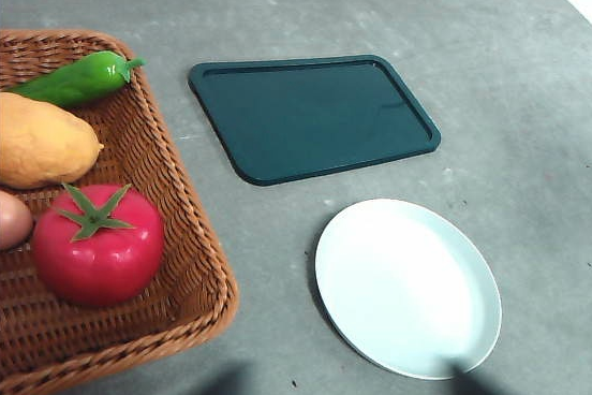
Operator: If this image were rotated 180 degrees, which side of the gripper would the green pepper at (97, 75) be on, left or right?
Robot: Right.
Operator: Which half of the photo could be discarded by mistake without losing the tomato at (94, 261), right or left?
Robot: Right.
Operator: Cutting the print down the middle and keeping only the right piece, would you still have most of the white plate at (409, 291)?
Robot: Yes.
